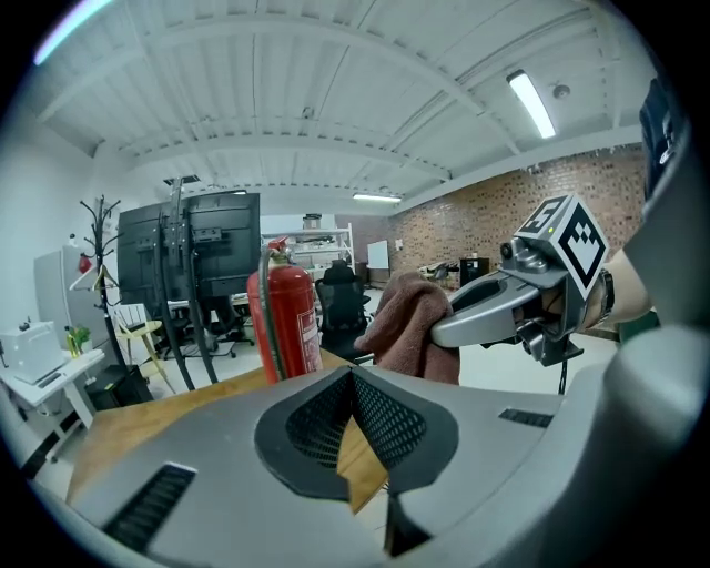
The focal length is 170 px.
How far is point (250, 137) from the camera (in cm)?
157.9
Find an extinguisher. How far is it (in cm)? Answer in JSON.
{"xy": [291, 321], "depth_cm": 27.4}
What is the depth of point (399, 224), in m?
4.557
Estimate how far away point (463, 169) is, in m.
2.683
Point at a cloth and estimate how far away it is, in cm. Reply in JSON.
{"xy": [409, 321], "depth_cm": 15.4}
